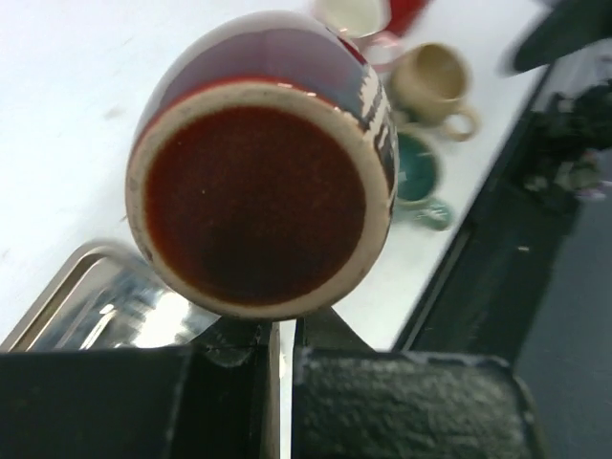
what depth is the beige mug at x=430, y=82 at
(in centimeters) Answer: Around 49.0cm
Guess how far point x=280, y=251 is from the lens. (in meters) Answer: Around 0.080m
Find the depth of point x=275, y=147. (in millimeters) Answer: Around 70mm
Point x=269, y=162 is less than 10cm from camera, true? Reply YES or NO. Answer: YES
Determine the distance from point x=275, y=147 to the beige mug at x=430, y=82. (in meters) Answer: Around 0.488m
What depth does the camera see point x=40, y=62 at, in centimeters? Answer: Around 44.3cm
